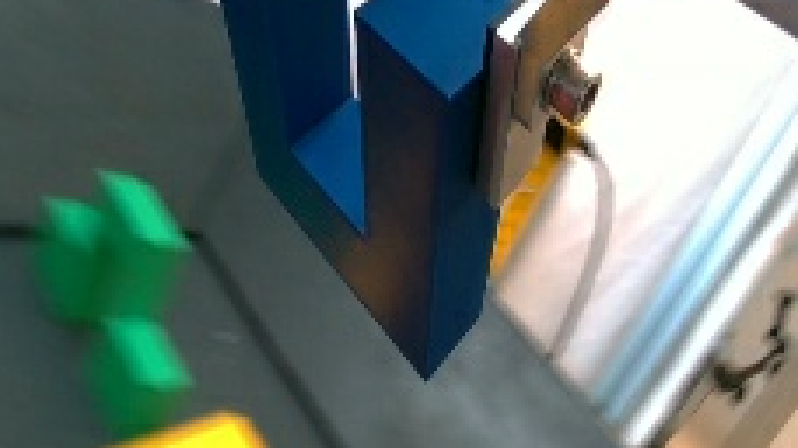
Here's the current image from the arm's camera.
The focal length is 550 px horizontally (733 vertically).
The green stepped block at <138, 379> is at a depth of 37.0 centimetres.
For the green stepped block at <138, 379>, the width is 6.3 centimetres.
